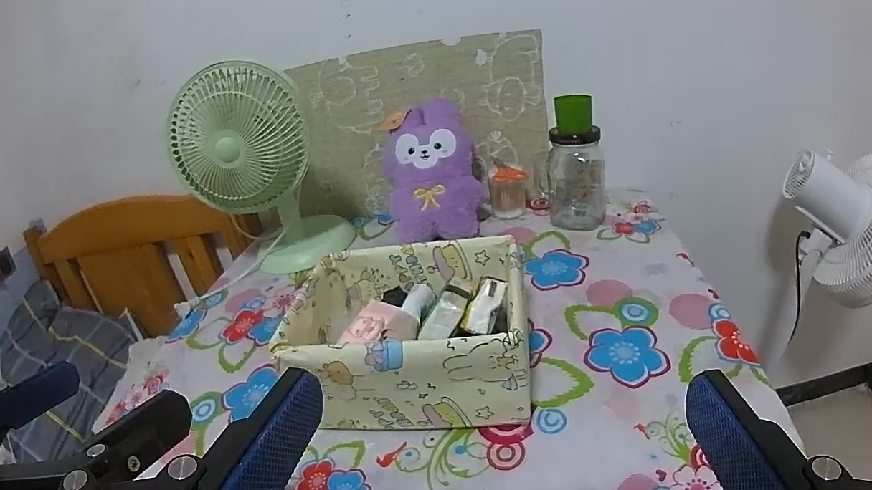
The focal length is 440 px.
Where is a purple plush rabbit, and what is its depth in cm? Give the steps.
Location: (428, 158)
Opposite edges: (386, 177), (471, 165)
Apparent size = sqrt((471 - 386)**2 + (177 - 165)**2) = 86 px
Physical size ~ 12.8 cm
Depth = focal length * physical size / apparent size = 440 * 12.8 / 86 = 65.5 cm
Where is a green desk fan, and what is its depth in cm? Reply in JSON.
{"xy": [237, 119], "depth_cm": 46.3}
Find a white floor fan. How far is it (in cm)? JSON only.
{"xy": [870, 210], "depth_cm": 52.9}
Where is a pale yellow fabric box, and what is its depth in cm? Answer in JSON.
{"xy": [448, 382], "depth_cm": 30.5}
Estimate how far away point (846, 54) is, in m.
0.60
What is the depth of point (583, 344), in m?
0.41
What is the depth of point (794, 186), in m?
0.60
